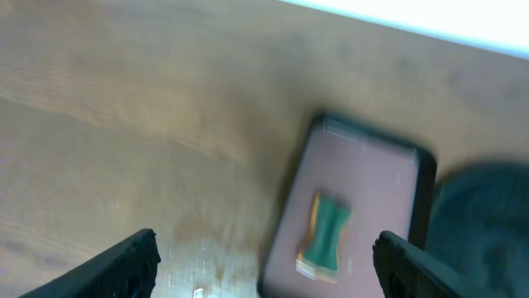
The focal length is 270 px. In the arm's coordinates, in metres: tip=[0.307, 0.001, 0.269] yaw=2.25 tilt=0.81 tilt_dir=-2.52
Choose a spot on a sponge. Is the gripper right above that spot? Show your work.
Sponge: at (316, 257)
Where the gripper would land: (251, 247)
Error right in the picture ≈ 0.085 m
Error up in the picture ≈ -0.011 m
Picture right, in the arm's axes = (cos(yaw), sin(yaw)) = (cos(2.25), sin(2.25)) = (-0.628, 0.778)
Picture up, in the arm's axes = (-sin(yaw), cos(yaw)) = (-0.778, -0.628)
Move = error right × picture right + error up × picture up = 0.085 × (-0.628, 0.778) + (-0.011) × (-0.778, -0.628) = (-0.045, 0.073) m
New position = tip + move = (0.307, 0.001) + (-0.045, 0.073) = (0.262, 0.074) m
Length of the move = √((-0.045)² + 0.073²) = 0.086 m
Lined up (within 0.02 m)? 0.086 ≥ 0.02, so no
